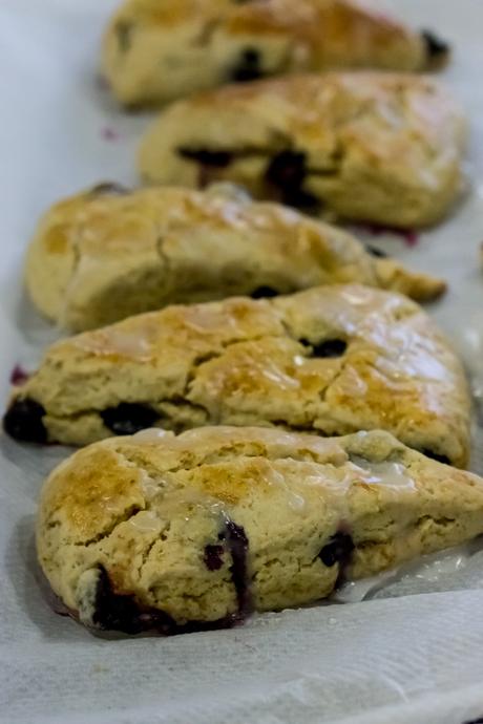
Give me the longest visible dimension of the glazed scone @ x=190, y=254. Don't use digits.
eleven centimetres
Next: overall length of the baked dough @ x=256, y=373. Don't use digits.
eleven centimetres
